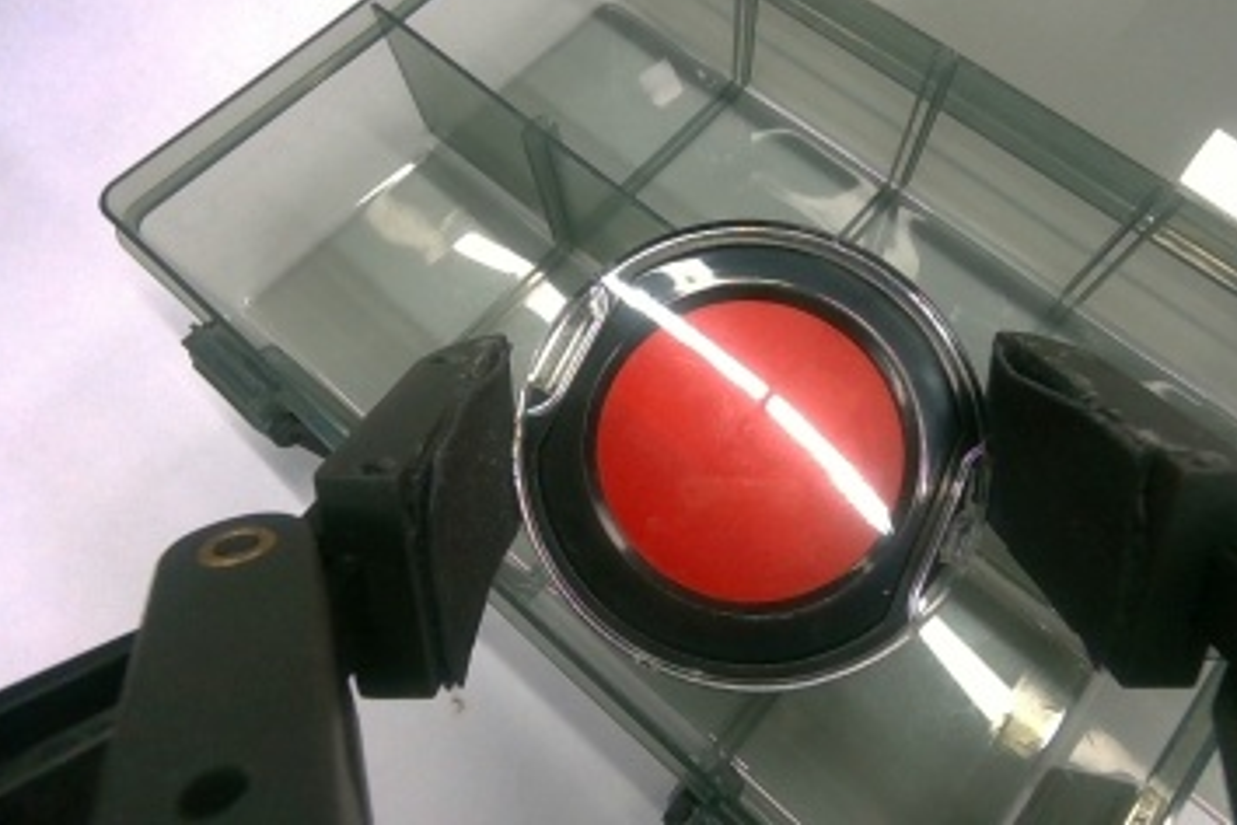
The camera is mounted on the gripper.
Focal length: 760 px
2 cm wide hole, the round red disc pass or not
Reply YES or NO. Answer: NO
